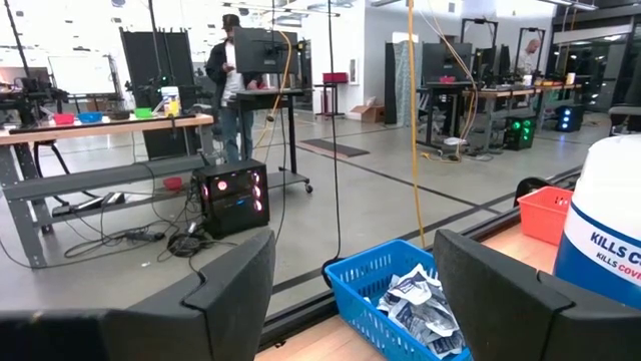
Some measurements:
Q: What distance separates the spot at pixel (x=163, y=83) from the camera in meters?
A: 2.48
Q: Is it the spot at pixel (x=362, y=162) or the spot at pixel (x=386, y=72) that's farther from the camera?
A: spot at pixel (x=386, y=72)
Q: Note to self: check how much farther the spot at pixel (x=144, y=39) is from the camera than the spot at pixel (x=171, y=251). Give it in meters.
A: 0.87
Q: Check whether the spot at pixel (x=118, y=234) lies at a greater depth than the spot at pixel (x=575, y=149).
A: nope
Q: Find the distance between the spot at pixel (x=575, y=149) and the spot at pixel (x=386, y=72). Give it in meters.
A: 2.45
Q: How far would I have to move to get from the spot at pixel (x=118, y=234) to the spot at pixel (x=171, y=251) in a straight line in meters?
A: 0.45
